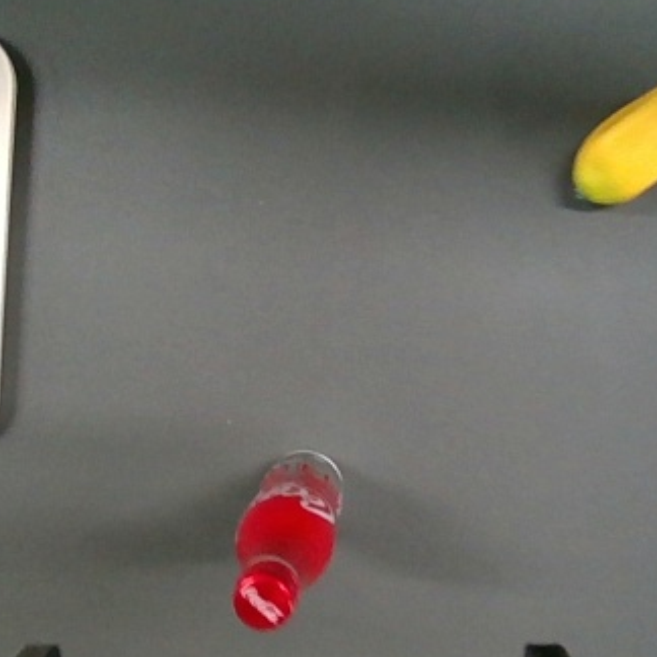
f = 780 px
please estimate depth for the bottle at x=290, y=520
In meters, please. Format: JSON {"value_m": 0.400}
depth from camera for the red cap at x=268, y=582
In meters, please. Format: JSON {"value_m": 0.347}
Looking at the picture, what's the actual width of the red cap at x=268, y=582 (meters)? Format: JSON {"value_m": 0.028}
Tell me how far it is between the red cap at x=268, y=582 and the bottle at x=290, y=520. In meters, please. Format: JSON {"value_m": 0.057}
